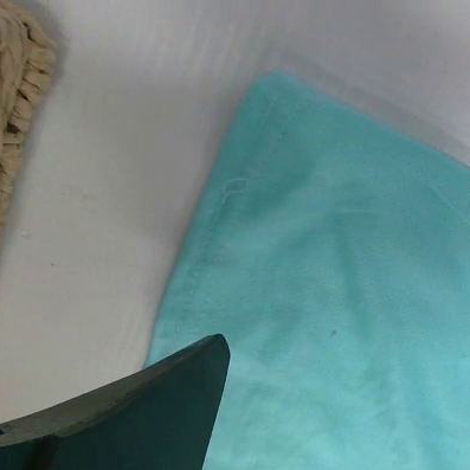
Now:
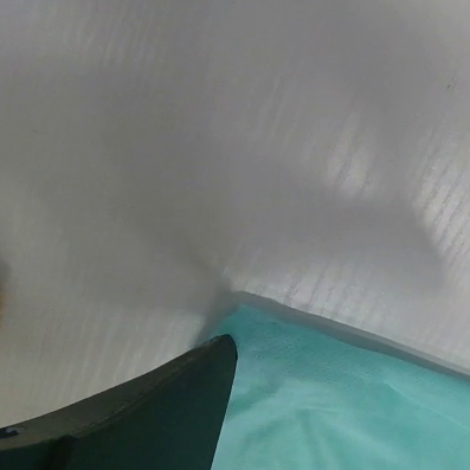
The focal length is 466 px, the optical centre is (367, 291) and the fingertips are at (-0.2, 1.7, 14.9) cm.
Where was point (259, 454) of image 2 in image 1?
[291, 271]
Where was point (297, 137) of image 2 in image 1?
out of view
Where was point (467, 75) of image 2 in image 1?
out of view
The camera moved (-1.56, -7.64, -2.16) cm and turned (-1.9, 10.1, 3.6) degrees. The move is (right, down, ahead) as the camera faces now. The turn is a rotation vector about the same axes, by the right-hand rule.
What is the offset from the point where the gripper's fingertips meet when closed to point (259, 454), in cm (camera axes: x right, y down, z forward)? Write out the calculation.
In image 1: (291, 271)
Lens distortion: small
Corrected for the turn = (291, 271) rotated by (1.9, -10.1, -3.6) degrees = (201, 262)
Shift in y = 262 - 454 = -192 px
Pixels from centre = 262 - 291 = -29 px
Depth = (focal length * move down - pixels from centre * move ahead) / shift = (466 * (-7.64) - (-29) * (-2.16)) / (-192) = (-3560.24 - 62.64) / (-192) = -3622.88 / (-192) = 18.9 cm
Right of the camera = (x - centre x) * depth / focal length = (259 - 367) * 18.9 / 466 = -4.4 cm
Down from the camera = (y - centre y) * depth / focal length = (454 - 291) * 18.9 / 466 = 6.6 cm
From the fingertips = (right, down, depth) - fingertips = (-4.4, 6.6, 18.9) - (-0.2, 1.7, 14.9) = (-4.2, 4.9, 4.0) cm
Between the fingers? no
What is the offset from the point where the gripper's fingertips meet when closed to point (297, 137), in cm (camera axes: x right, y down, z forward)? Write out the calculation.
In image 1: out of view, so can't triangulate
Estimated depth ~ 13.5 cm
Right of the camera = (x - centre x) * depth / focal length = (297 - 367) * 13.5 / 466 = -2.0 cm
Down from the camera = (y - centre y) * depth / focal length = (137 - 291) * 13.5 / 466 = -4.5 cm
From the fingertips = (right, down, depth) - fingertips = (-2.0, -4.5, 13.5) - (-0.2, 1.7, 14.9) = (-1.8, -6.2, -1.4) cm
Between the fingers? no
